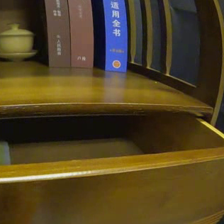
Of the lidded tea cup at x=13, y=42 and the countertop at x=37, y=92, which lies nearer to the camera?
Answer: countertop
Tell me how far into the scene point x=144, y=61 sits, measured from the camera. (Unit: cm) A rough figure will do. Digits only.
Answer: 40
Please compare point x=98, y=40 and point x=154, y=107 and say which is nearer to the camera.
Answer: point x=154, y=107
